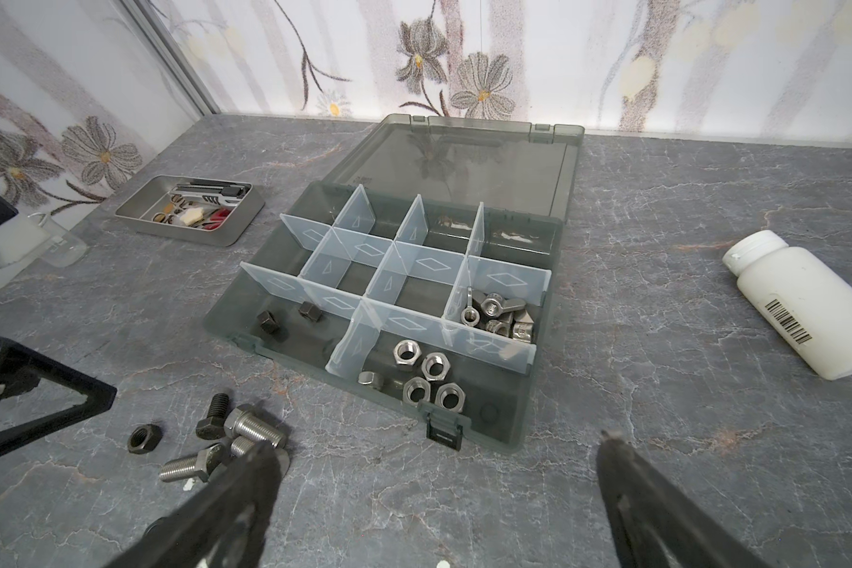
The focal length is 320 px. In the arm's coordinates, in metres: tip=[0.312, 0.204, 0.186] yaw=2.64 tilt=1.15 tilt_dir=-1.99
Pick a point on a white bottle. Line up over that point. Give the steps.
White bottle: pixel (785, 278)
Going straight down, the gripper lands at: (476, 516)
Offset right in the picture ≈ 0.251 m
Offset up in the picture ≈ 0.137 m
Picture right, in the arm's axes = (cos(yaw), sin(yaw)) = (cos(2.64), sin(2.64)) = (-0.877, 0.481)
Picture up, in the arm's axes = (-sin(yaw), cos(yaw)) = (-0.481, -0.877)
Move = offset right × picture right + offset up × picture up = 0.251 × (-0.877, 0.481) + 0.137 × (-0.481, -0.877) = (-0.286, 0.001) m
New position = tip + move = (0.312, 0.204) + (-0.286, 0.001) = (0.026, 0.205) m
Length of the move = √((-0.286)² + 0.001²) = 0.286 m
Already lined up (within 0.02 m)? 0.286 ≥ 0.02, so no
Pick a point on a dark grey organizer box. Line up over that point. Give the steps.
Dark grey organizer box: pixel (379, 251)
Going straight down, the gripper lands at: (476, 516)
Offset right in the picture ≈ -0.080 m
Offset up in the picture ≈ 0.207 m
Picture right, in the arm's axes = (cos(yaw), sin(yaw)) = (cos(2.64), sin(2.64)) = (-0.877, 0.481)
Picture up, in the arm's axes = (-sin(yaw), cos(yaw)) = (-0.481, -0.877)
Move = offset right × picture right + offset up × picture up = -0.080 × (-0.877, 0.481) + 0.207 × (-0.481, -0.877) = (-0.029, -0.220) m
New position = tip + move = (0.312, 0.204) + (-0.029, -0.220) = (0.283, -0.016) m
Length of the move = √((-0.029)² + (-0.220)²) = 0.222 m
Already lined up (within 0.02 m)? 0.222 ≥ 0.02, so no
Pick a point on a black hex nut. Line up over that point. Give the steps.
Black hex nut: pixel (144, 439)
Going straight down, the gripper lands at: (476, 516)
Offset right in the picture ≈ -0.302 m
Offset up in the picture ≈ 0.054 m
Picture right, in the arm's axes = (cos(yaw), sin(yaw)) = (cos(2.64), sin(2.64)) = (-0.877, 0.481)
Picture up, in the arm's axes = (-sin(yaw), cos(yaw)) = (-0.481, -0.877)
Move = offset right × picture right + offset up × picture up = -0.302 × (-0.877, 0.481) + 0.054 × (-0.481, -0.877) = (0.239, -0.193) m
New position = tip + move = (0.312, 0.204) + (0.239, -0.193) = (0.551, 0.011) m
Length of the move = √(0.239² + (-0.193)²) = 0.307 m
Already lined up (within 0.02 m)? 0.307 ≥ 0.02, so no
